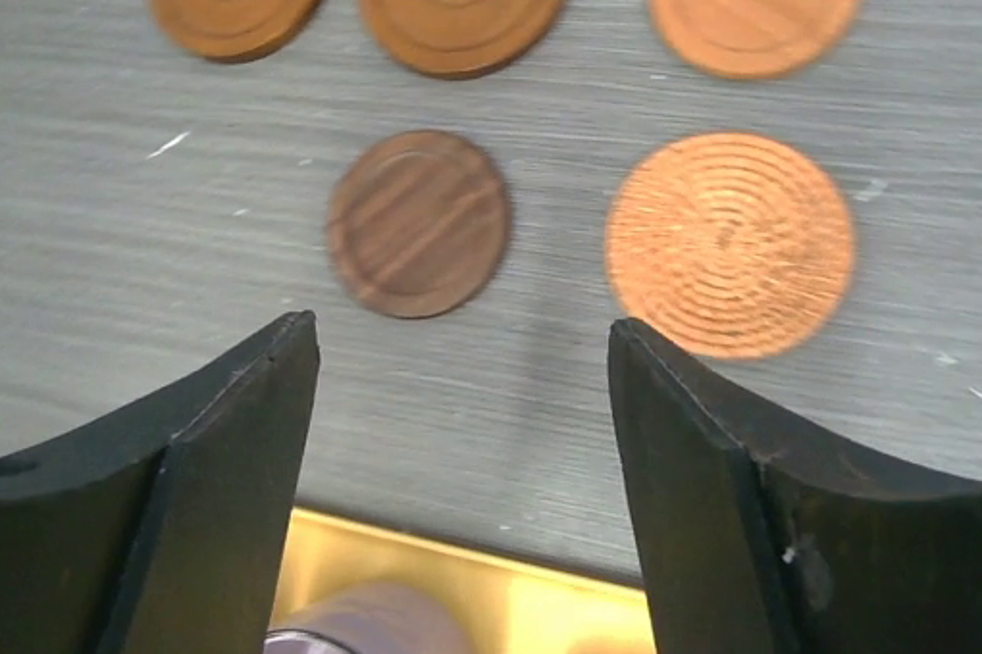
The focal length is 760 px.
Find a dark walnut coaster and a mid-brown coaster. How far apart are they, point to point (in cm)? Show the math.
Dark walnut coaster: pixel (418, 222), depth: about 35.3 cm
Mid-brown coaster: pixel (726, 231), depth: about 31.7 cm
Difference across the image: about 13.2 cm
Depth difference = 35.3 - 31.7 = 3.6 cm
Straight-line distance = sqrt(difference across the image^2 + depth difference^2) = sqrt(13.2^2 + 3.6^2) = 13.7 cm
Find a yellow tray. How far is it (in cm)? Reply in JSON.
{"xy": [551, 631], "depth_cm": 30.6}
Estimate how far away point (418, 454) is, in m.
0.34
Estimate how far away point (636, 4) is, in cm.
35.3
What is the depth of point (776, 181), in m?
0.32
